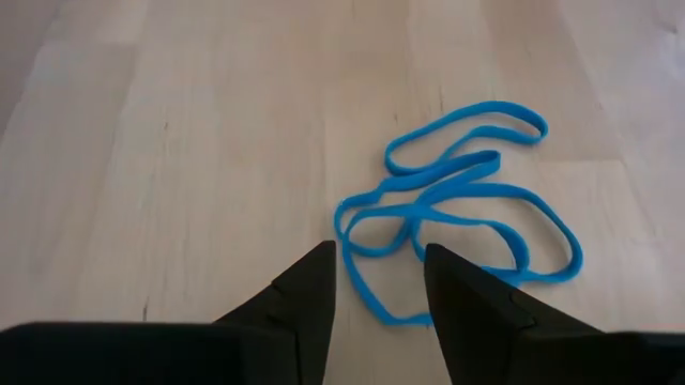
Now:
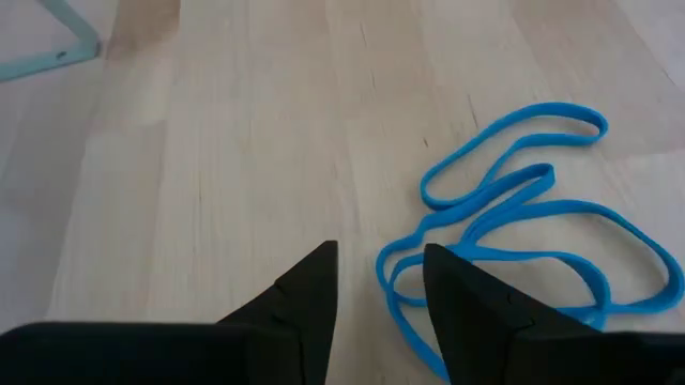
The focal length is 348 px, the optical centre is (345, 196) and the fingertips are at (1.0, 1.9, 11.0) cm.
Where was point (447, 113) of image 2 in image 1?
[418, 96]
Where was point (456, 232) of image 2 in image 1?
[410, 196]
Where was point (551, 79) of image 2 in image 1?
[508, 84]
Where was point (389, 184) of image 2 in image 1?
[356, 148]
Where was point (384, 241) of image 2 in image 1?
[344, 195]
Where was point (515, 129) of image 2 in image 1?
[473, 120]
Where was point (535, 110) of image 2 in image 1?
[492, 107]
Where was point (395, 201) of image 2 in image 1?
[359, 162]
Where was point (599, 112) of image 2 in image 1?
[543, 118]
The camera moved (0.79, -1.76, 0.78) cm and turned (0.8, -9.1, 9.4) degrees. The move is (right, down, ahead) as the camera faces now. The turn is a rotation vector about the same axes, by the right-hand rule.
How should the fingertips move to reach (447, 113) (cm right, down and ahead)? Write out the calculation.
In image 1: (418, 96)
Lens distortion: small
Corrected for the turn = (418, 96) rotated by (-0.8, 9.1, -9.4) degrees = (459, 81)
Parallax in y = 81 - 113 = -32 px
Pixels from centre = 81 - 196 = -115 px
Depth = (focal length · move down - pixels from centre · move ahead) / parallax = (348 · (-1.76) - (-115) · 0.78) / (-32) = (-612.48 - (-89.7)) / (-32) = -522.78 / (-32) = 16.3 cm
Right of the camera = (x - centre x) · depth / focal length = (447 - 345) · 16.3 / 348 = 4.8 cm
Down from the camera = (y - centre y) · depth / focal length = (113 - 196) · 16.3 / 348 = -3.9 cm
Offset = (right, down, depth) - fingertips = (4.8, -3.9, 16.3) - (1.0, 1.9, 11.0) = (3.8, -5.8, 5.3) cm
Between the fingers? no
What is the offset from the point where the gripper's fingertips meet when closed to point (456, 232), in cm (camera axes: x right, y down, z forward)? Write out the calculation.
In image 1: (410, 196)
Lens distortion: small
Corrected for the turn = (410, 196) rotated by (-0.8, 9.1, -9.4) degrees = (469, 185)
Parallax in y = 185 - 232 = -47 px
Pixels from centre = 185 - 196 = -11 px
Depth = (focal length · move down - pixels from centre · move ahead) / parallax = (348 · (-1.76) - (-11) · 0.78) / (-47) = (-612.48 - (-8.58)) / (-47) = -603.9 / (-47) = 12.8 cm
Right of the camera = (x - centre x) · depth / focal length = (456 - 345) · 12.8 / 348 = 4.1 cm
Down from the camera = (y - centre y) · depth / focal length = (232 - 196) · 12.8 / 348 = 1.3 cm
Offset = (right, down, depth) - fingertips = (4.1, 1.3, 12.8) - (1.0, 1.9, 11.0) = (3.1, -0.6, 1.8) cm
Between the fingers? no
